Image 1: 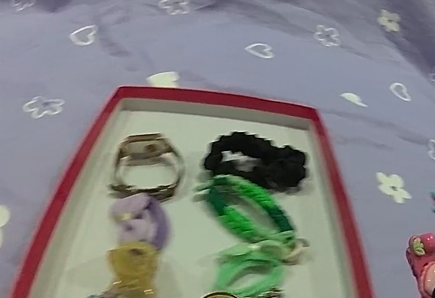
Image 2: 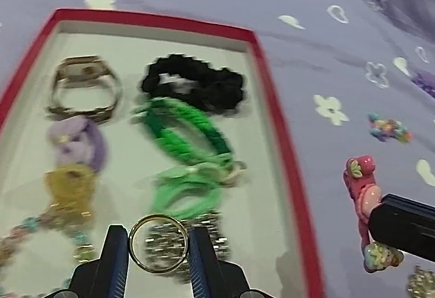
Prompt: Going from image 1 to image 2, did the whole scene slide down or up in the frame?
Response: up

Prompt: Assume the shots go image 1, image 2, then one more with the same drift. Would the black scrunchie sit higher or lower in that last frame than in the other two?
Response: higher

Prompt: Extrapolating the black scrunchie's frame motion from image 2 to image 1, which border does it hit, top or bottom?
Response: bottom

